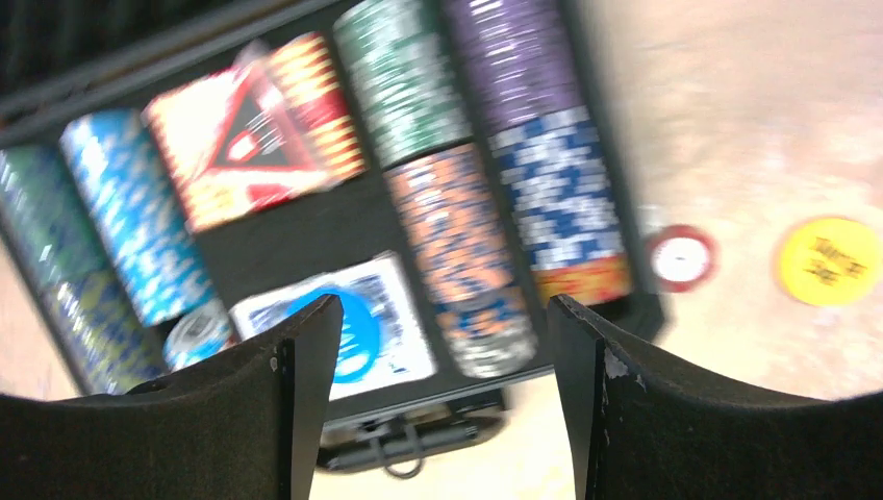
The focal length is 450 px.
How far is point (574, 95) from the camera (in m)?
0.19
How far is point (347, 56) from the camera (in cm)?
20.4
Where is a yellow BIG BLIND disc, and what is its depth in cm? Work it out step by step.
Position in the image: (832, 252)
Endpoints: (830, 218), (830, 305)
Apparent size = 305 - 218 = 87 px
Actual size ~ 5.1 cm
Depth = focal length * actual size / apparent size = 450 * 5.1 / 87 = 26.4 cm
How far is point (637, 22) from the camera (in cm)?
24.1
